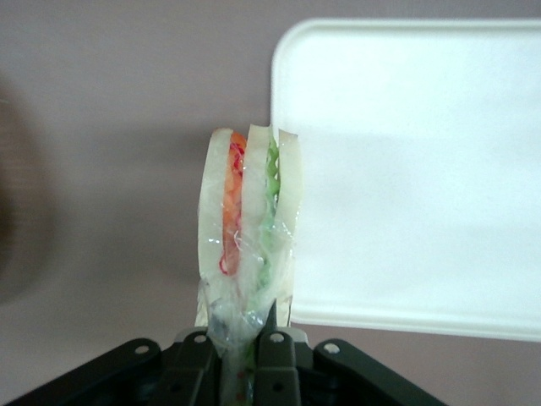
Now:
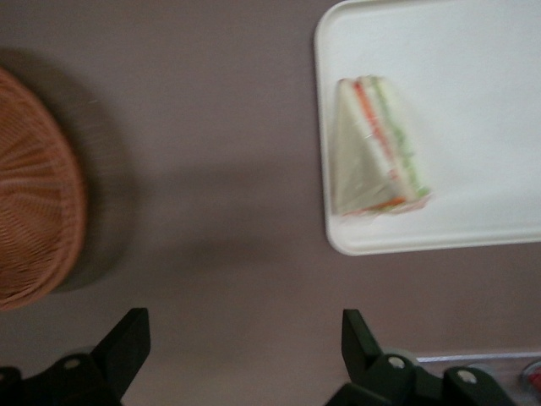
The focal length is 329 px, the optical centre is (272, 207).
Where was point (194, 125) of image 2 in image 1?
[122, 146]
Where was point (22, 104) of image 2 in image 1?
out of view
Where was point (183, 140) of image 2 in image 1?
[108, 162]
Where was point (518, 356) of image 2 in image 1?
out of view
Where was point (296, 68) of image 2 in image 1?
[248, 94]
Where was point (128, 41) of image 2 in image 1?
[44, 32]
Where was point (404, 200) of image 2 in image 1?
moved
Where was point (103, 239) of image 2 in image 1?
[13, 259]
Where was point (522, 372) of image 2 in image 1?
out of view
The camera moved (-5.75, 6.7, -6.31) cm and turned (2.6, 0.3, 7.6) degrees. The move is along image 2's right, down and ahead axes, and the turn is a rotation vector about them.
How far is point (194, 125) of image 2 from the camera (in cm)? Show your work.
Match in image 1: (122, 146)
Lens distortion: small
With the camera's turn undone = (122, 146) rotated by (-2.6, -0.3, -7.6) degrees = (115, 181)
Parallax in x = 115 - 194 = -79 px
Pixels from centre = 115 - 272 = -157 px
Depth = (focal length × move right - pixels from centre × move ahead) / parallax = (329 × (-5.75) - (-157) × (-6.31)) / (-79) = (-1891.75 - 990.67) / (-79) = -2882.42 / (-79) = 36.5 cm
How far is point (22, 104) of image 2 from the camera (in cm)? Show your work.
Match in image 1: out of view, so can't triangulate
Depth by eye ≈ 32.5 cm
